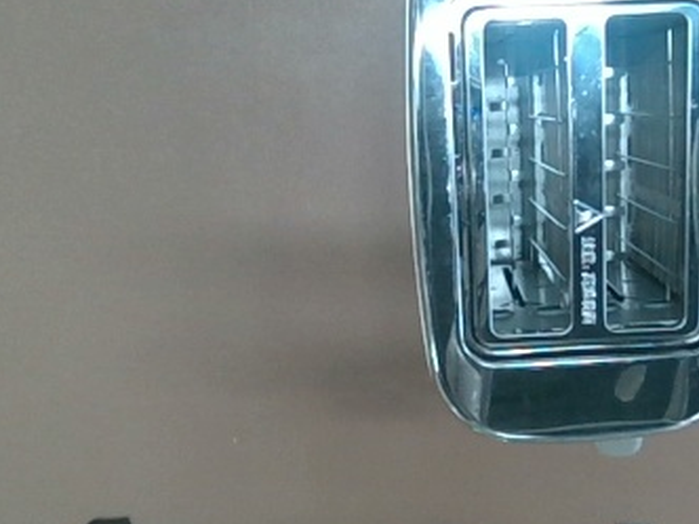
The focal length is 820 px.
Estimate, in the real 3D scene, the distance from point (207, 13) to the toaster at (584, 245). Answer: 303 mm.
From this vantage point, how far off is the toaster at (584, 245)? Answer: 352 mm.
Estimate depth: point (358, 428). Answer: 571 mm.
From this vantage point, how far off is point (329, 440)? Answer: 574 mm.
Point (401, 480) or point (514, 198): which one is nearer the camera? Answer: Point (514, 198).
